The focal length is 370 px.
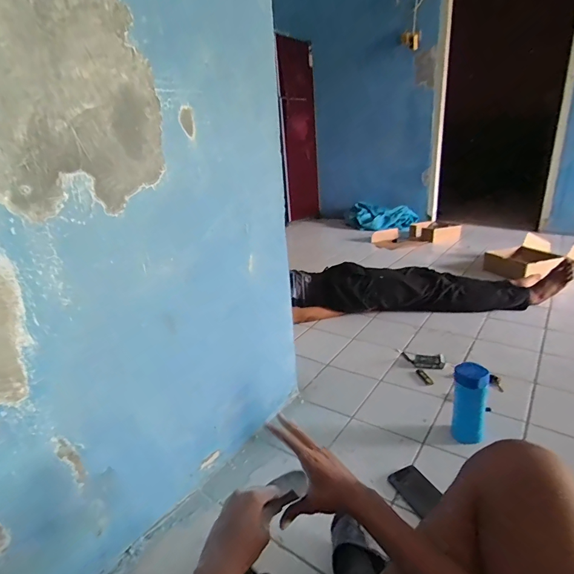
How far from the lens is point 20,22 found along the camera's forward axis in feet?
1.560

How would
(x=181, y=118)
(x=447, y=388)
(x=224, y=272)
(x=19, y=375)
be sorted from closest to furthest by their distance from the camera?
(x=19, y=375), (x=181, y=118), (x=224, y=272), (x=447, y=388)

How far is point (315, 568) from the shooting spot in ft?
2.225

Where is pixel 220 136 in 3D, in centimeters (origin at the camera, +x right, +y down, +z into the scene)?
(-14.3, -32.1, 78.7)

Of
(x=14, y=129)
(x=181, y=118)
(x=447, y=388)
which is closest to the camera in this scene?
(x=14, y=129)

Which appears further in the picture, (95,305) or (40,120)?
(95,305)

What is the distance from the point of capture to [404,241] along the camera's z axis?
9.289 feet

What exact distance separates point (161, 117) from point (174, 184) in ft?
0.382

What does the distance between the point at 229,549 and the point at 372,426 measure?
66.7 cm

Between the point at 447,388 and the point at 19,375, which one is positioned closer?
the point at 19,375

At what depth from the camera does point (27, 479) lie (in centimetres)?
58.9

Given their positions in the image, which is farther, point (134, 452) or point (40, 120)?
point (134, 452)

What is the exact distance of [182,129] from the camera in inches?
27.59

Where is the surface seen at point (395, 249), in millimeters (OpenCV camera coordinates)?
(822, -288, 2803)

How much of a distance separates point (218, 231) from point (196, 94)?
275mm

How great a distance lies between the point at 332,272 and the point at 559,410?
3.173ft

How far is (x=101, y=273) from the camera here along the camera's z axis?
62.7cm

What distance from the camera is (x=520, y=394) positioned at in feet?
3.583

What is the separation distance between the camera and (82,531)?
0.683 m

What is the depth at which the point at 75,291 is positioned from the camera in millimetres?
595

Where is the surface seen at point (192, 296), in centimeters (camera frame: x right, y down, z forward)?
(-20.6, 2.0, 80.2)

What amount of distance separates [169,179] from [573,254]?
6.993ft

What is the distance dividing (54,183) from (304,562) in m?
0.785
